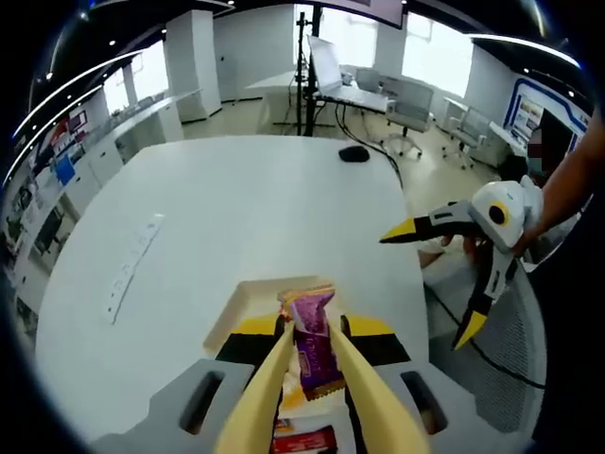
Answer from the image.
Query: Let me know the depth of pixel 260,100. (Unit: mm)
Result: Around 3815 millimetres.
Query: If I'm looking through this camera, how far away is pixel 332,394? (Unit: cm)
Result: 19.1 centimetres from the camera.
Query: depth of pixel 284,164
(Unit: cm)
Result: About 53.9 centimetres from the camera.
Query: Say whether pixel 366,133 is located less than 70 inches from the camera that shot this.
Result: no
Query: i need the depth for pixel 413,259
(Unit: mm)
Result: Depth: 341 millimetres.
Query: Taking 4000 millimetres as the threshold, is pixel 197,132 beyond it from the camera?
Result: no
